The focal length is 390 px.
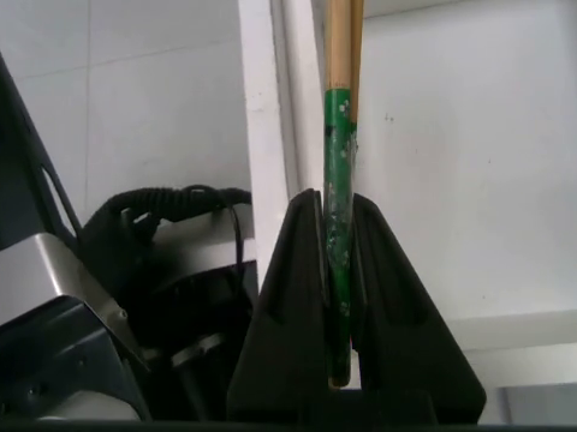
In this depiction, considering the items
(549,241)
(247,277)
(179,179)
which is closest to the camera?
(549,241)

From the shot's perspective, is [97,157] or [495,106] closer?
[495,106]

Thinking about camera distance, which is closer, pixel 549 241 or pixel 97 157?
pixel 549 241

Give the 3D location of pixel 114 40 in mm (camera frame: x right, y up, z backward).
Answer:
(-399, 407, -918)

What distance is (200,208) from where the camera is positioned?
0.55 metres

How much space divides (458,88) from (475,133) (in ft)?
0.15

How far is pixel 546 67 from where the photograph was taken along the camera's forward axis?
1.095 ft

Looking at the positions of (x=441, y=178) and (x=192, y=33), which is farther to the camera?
(x=192, y=33)

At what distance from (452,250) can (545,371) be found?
133mm

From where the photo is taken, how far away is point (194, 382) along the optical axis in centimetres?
55.2

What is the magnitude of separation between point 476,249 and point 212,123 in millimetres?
625

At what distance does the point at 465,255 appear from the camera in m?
0.32

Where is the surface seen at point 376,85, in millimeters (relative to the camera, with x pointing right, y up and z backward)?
(81, 120, -357)

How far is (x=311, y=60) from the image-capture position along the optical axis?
0.776 feet

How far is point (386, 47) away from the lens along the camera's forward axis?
1.188 feet

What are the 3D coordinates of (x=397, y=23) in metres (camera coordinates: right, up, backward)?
(0.102, 0.180, -0.362)

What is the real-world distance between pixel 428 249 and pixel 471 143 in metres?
0.10

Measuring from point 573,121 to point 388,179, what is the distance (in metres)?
0.16

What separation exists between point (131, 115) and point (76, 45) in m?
0.26

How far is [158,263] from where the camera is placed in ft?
1.75

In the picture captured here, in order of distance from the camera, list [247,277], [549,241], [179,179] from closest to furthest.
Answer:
1. [549,241]
2. [247,277]
3. [179,179]

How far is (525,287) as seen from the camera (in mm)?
302

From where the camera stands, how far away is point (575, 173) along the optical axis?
1.028ft
